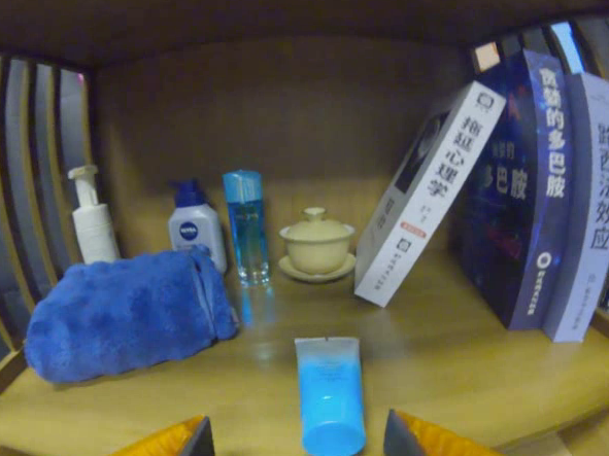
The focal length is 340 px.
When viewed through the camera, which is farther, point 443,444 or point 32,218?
point 32,218

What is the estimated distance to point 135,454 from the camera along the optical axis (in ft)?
0.274

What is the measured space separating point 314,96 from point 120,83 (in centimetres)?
27.0

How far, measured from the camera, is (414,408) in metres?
0.179

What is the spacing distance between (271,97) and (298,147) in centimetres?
8.8

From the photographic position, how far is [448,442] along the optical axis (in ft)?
0.312

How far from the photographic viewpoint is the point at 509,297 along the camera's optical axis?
0.259m

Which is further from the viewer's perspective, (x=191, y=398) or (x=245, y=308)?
(x=245, y=308)

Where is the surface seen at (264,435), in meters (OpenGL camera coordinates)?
(-0.024, -0.138, -0.161)

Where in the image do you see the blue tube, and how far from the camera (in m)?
(330,395), 0.154 m

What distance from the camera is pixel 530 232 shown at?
0.758 ft

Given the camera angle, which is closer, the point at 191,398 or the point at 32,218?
the point at 191,398

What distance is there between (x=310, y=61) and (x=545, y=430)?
506 millimetres

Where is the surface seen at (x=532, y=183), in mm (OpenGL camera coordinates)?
(182, 52, -228)

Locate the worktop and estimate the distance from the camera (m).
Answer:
[457,374], 0.209 m

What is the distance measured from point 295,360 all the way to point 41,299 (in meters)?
0.261

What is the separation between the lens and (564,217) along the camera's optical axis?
21.4cm

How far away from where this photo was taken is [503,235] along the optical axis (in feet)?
0.939

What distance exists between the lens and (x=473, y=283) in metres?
0.359
